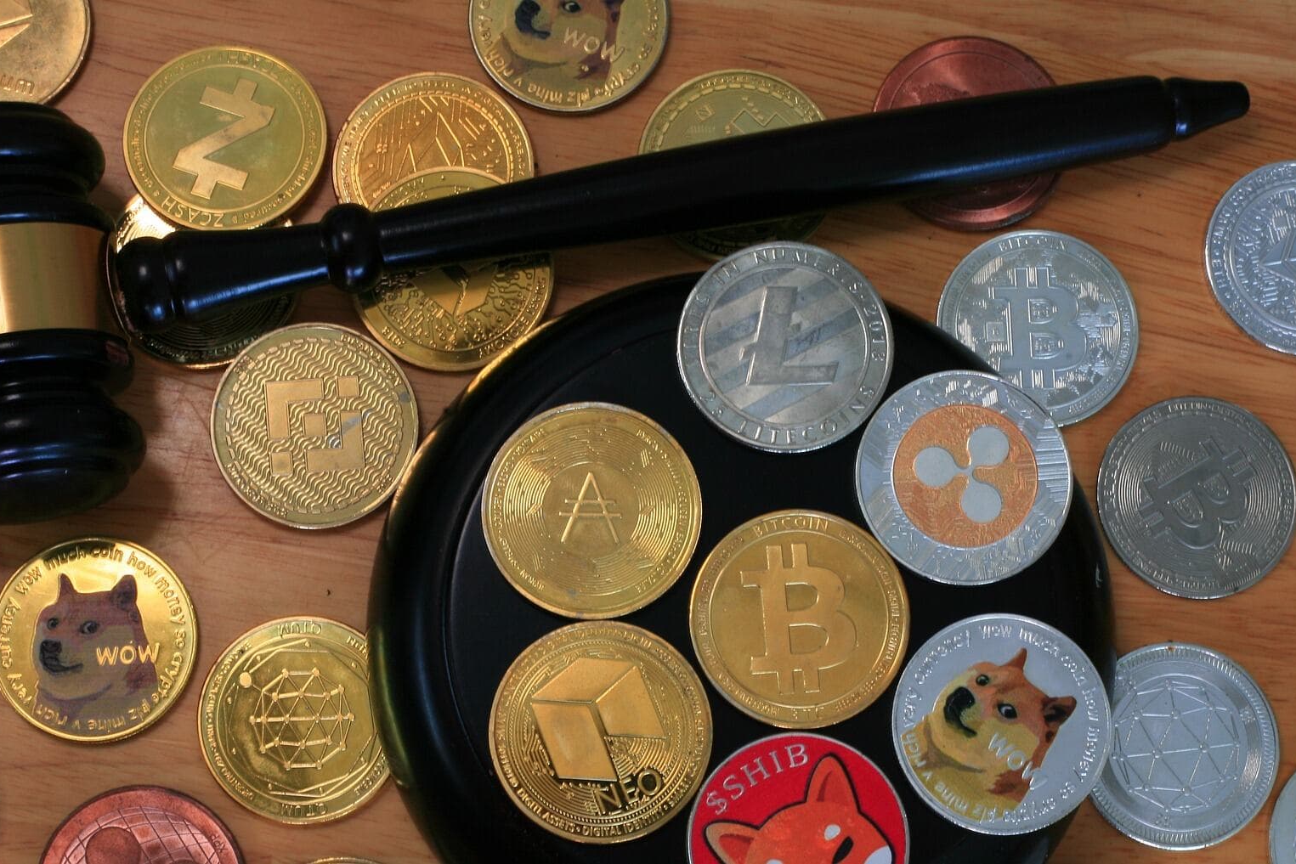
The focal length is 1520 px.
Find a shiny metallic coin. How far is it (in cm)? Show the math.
Position in the image: (784, 346)
Opposite edges: (685, 312), (887, 381)
Span in the image = √((887 − 685)² + (381 − 312)²) = 213 px
Actual span ≈ 4.0 cm
Depth = focal length × actual span ÷ span in the image = 1520 × 4.0 ÷ 213 = 28.5 cm
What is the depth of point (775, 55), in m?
0.319
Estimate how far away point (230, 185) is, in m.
0.300
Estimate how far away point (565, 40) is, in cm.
30.9
